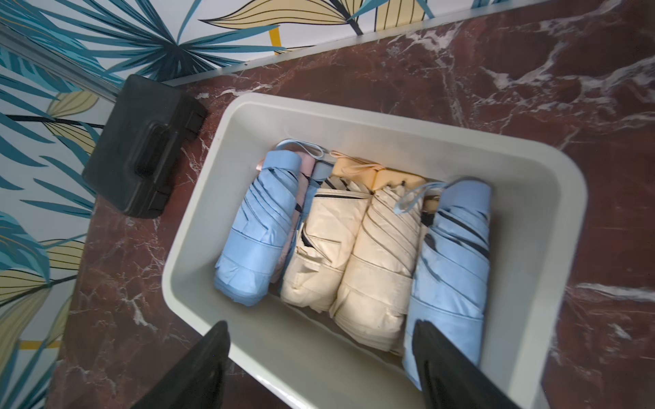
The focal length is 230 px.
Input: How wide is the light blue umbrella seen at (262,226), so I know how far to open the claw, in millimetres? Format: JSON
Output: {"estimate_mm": 65}
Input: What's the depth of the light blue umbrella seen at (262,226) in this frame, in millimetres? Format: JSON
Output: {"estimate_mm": 240}
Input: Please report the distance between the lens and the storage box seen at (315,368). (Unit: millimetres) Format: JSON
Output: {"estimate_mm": 199}
